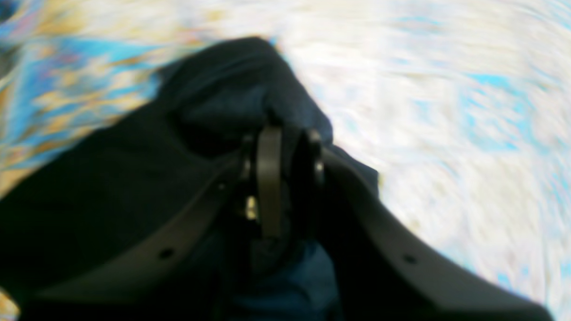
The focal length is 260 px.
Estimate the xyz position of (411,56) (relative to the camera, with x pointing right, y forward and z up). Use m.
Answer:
(0.125, 0.256, 0.103)

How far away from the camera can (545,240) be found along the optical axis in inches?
10.28

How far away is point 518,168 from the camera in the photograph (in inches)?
10.57

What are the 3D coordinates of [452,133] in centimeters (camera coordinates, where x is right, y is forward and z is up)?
(16.4, 25.4, 2.7)

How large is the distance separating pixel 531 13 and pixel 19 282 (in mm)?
541

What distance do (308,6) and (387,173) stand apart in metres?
0.17

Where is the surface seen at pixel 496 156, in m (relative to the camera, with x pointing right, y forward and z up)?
(0.217, 0.264, 0.004)

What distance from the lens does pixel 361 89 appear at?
0.770ft

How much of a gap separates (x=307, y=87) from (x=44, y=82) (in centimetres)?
18.6

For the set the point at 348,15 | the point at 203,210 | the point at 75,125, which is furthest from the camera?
the point at 348,15

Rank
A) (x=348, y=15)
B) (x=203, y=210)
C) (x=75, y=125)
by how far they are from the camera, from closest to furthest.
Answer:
(x=203, y=210), (x=75, y=125), (x=348, y=15)

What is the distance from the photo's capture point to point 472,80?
273 millimetres

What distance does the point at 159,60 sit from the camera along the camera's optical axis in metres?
0.19

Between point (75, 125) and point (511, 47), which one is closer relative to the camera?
point (75, 125)

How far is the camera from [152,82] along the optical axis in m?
0.19

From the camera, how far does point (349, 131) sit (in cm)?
22.4

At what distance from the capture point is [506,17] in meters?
0.30

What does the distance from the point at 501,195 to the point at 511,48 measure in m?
0.18

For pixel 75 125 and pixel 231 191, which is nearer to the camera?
pixel 231 191

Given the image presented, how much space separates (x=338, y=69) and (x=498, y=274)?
0.24 metres

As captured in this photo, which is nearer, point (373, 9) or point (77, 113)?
point (77, 113)

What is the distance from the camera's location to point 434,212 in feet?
0.77
